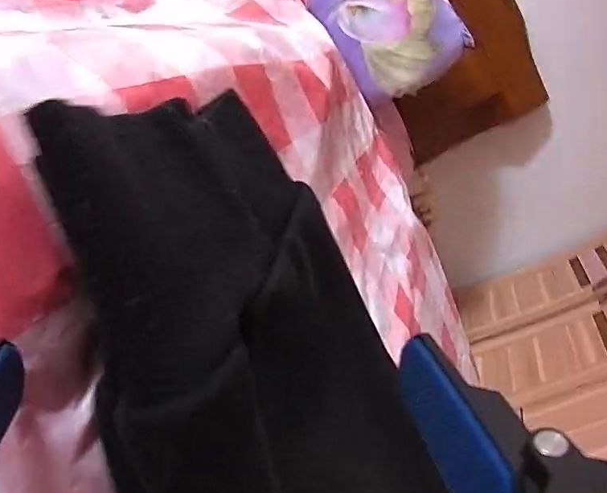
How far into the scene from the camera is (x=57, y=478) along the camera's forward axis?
4.38 inches

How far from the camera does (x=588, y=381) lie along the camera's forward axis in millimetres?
1219

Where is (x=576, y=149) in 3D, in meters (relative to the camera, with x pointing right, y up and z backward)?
(1.089, 0.349, -1.716)

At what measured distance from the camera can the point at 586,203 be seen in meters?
1.783

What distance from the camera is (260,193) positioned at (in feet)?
0.662

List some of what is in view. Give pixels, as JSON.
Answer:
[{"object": "hems", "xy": [135, 122]}]

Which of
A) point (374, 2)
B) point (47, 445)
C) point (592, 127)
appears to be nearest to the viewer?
point (47, 445)

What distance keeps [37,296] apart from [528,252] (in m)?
2.073

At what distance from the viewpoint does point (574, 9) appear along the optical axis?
1508 millimetres

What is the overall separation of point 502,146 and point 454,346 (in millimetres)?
1401

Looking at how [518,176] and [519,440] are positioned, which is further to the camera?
[518,176]

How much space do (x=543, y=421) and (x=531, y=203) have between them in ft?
3.089

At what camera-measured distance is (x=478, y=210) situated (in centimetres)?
191.4

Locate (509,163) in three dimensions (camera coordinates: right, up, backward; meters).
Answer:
(0.816, 0.305, -1.809)

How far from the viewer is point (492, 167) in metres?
1.831

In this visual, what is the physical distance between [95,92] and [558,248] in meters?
2.070

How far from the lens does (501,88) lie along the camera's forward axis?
1.596 metres

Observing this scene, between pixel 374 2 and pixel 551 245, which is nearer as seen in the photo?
pixel 374 2
